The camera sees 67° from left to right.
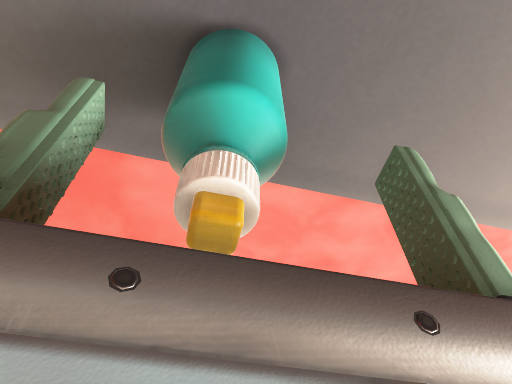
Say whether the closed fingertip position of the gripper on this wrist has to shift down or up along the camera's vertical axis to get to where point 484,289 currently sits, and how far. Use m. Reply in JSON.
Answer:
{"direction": "down", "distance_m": 0.046}

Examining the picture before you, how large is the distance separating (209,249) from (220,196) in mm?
16

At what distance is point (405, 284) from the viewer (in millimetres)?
72

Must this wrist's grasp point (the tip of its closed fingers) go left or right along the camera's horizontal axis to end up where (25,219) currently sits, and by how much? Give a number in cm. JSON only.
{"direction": "left", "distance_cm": 5.4}

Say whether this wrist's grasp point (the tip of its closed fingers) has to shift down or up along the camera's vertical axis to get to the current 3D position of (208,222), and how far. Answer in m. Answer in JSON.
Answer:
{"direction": "down", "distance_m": 0.030}

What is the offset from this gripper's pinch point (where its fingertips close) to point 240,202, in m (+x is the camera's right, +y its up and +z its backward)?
(-0.003, -0.025, 0.032)

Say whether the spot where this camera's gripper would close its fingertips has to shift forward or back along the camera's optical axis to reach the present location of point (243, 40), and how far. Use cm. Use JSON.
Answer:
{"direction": "forward", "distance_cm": 3.6}

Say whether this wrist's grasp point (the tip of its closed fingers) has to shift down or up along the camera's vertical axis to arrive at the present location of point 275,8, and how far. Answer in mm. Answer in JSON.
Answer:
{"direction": "up", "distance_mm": 73}

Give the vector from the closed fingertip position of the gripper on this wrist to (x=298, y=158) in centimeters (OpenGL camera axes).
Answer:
(2.9, 0.1, -10.2)

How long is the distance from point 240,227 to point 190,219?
0.015 meters

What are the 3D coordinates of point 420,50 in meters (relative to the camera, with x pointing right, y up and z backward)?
(0.090, 0.077, -0.211)

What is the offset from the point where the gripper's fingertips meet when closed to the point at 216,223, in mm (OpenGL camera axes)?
(-10, -30, 40)

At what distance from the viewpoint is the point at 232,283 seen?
6.3 cm

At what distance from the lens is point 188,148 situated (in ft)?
0.464

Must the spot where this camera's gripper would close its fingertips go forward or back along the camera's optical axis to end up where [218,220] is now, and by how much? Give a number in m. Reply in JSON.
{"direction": "back", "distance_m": 0.040}

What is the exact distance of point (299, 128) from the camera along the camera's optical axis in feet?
0.787

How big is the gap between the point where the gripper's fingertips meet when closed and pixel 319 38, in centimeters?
9.0

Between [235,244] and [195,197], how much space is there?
0.019 meters

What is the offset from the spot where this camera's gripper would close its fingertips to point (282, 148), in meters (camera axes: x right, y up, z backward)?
(0.012, -0.004, -0.004)

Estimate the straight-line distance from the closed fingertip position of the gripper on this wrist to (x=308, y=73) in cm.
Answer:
8.7
